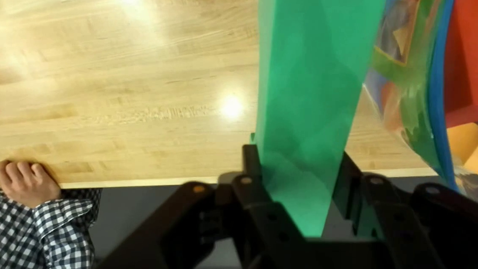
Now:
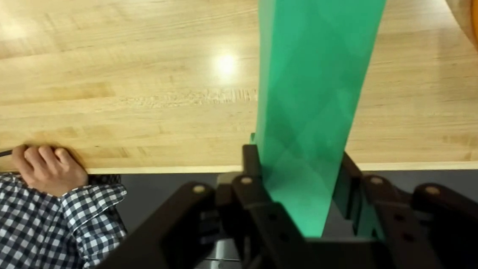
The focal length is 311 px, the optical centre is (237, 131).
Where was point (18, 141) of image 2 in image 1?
[2, 158]
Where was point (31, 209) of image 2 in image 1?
[8, 220]
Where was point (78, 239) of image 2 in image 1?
[45, 247]
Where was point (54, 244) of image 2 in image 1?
[25, 253]
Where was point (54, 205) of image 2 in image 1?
[29, 218]
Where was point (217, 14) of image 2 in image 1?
[146, 46]
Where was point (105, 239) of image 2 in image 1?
[68, 247]
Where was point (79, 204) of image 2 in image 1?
[48, 214]
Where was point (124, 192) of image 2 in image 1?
[90, 205]
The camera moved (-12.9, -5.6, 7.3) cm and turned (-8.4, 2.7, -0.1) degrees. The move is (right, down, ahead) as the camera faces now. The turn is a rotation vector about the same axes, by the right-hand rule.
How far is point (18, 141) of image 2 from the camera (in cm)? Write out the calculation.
In image 1: (2, 158)
Lens distortion: small
With the camera's turn undone = (2, 158) rotated by (8.4, -2.7, 0.1) degrees = (-21, 112)
Disparity in x = -21 − 18 = -39 px
Pixels from centre = -21 − 237 = -258 px
Depth = (focal length × move right − pixels from centre × move ahead) ÷ disparity = (311 × (-12.9) − (-258) × 7.3) ÷ (-39) = (-4011.9 − (-1883.4)) ÷ (-39) = -2128.5 ÷ (-39) = 54.6 cm
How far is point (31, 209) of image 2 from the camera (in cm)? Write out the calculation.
In image 1: (8, 220)
Lens distortion: small
With the camera's turn undone = (8, 220) rotated by (8.4, -2.7, 0.1) degrees = (-8, 174)
Disparity in x = -8 − 31 = -39 px
Pixels from centre = -8 − 237 = -245 px
Depth = (focal length × move right − pixels from centre × move ahead) ÷ disparity = (311 × (-12.9) − (-245) × 7.3) ÷ (-39) = (-4011.9 − (-1788.5)) ÷ (-39) = -2223.4 ÷ (-39) = 57.0 cm
